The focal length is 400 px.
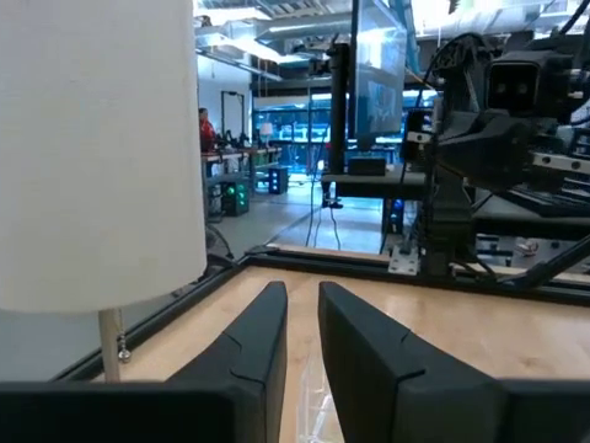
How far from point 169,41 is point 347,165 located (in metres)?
1.08

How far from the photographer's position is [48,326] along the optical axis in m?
2.27

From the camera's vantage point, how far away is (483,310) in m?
0.65

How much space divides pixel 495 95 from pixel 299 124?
4.87 metres

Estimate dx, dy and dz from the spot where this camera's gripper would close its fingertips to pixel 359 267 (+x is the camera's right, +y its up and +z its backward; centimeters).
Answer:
(12.3, -6.9, -67.8)

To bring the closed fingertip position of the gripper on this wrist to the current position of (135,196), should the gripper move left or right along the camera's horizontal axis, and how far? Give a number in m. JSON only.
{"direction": "left", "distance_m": 0.091}

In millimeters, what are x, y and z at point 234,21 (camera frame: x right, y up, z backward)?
(-775, 2524, -4991)

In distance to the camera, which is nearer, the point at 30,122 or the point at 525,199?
the point at 30,122

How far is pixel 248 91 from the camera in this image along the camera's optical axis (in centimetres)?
511.0

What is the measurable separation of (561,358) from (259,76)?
5.07 meters

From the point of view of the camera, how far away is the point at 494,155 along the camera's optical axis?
0.34 metres

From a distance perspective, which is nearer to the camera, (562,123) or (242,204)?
(562,123)

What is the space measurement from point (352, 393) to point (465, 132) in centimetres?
32.3

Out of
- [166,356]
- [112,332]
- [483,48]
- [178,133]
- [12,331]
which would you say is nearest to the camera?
[178,133]

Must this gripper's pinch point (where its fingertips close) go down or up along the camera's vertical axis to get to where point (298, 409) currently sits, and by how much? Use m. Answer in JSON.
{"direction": "down", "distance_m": 0.170}

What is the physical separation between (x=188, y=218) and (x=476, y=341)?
457 mm

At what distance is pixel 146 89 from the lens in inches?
8.45

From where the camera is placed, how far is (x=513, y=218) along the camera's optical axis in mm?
1066

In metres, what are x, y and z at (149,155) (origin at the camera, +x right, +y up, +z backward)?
(-0.083, 0.038, -0.222)

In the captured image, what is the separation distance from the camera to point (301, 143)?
515.6cm

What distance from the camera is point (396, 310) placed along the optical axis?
639 millimetres

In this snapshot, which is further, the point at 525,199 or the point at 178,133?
the point at 525,199

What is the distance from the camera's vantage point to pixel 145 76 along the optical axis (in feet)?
0.70

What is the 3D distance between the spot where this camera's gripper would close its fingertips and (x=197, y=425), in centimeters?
7.5

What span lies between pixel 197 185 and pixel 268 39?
529.2 centimetres

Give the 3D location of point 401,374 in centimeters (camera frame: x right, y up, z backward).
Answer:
(1.6, -2.3, -6.1)

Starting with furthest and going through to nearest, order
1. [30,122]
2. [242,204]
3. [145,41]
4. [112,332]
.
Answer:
[242,204]
[112,332]
[145,41]
[30,122]
